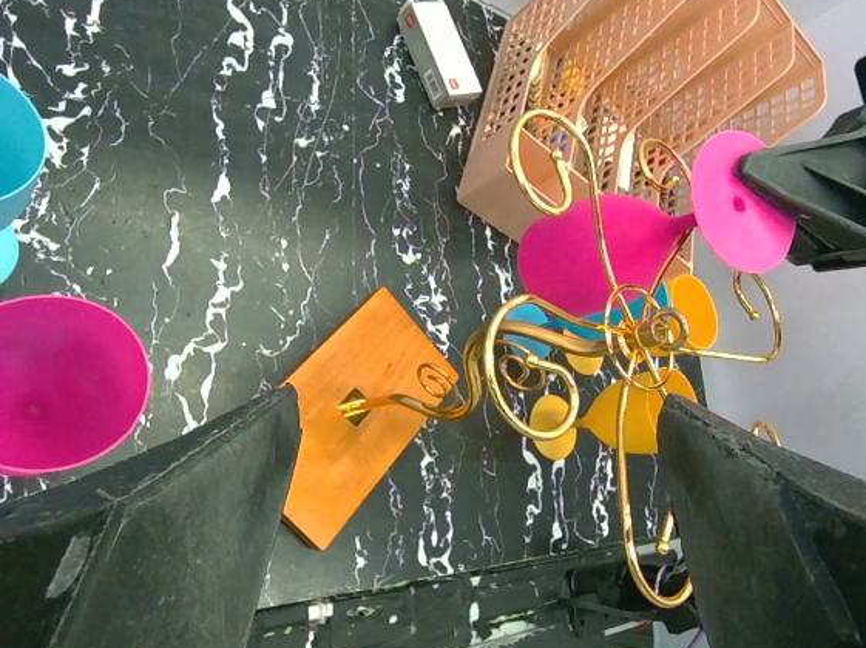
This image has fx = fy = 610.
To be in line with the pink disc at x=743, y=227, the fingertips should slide 13.3 cm to the right.
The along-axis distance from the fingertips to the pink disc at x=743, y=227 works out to 15.6 cm.
